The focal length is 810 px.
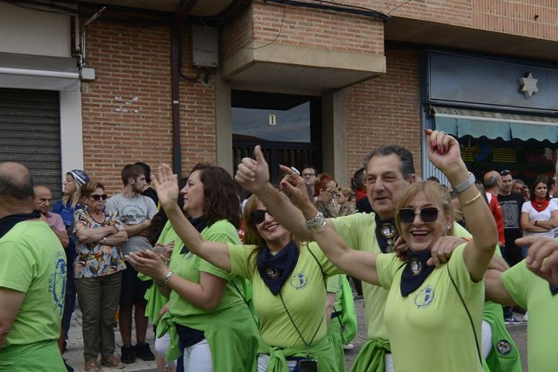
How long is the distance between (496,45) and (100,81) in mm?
7392

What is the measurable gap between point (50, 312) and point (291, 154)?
1077cm

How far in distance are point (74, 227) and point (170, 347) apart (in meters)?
4.60

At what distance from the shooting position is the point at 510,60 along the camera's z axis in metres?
15.9

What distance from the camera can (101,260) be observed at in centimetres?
856

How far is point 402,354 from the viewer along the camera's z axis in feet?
10.1

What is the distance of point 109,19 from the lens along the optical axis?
41.1 feet

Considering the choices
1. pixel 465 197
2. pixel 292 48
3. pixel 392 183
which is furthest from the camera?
pixel 292 48

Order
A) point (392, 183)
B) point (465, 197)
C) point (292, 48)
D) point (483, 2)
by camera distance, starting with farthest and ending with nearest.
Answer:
point (483, 2) > point (292, 48) > point (392, 183) > point (465, 197)

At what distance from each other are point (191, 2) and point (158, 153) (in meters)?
2.32

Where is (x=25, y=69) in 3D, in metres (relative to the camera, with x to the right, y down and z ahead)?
(-3.48, -1.58, 11.73)

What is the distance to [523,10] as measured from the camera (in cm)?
1480

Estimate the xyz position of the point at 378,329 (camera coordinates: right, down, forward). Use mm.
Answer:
(494, 714, 3941)

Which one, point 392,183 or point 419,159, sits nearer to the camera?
point 392,183

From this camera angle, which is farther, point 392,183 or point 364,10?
point 364,10

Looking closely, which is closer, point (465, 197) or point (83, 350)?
point (465, 197)

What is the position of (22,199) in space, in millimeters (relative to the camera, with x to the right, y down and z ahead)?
(-1195, 69, 3921)

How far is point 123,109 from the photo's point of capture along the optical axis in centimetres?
1261

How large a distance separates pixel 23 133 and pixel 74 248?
386cm

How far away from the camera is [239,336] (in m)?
4.37

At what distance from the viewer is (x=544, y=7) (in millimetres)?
15064

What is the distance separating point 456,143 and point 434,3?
11457 millimetres

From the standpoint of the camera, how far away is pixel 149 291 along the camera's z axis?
649 centimetres
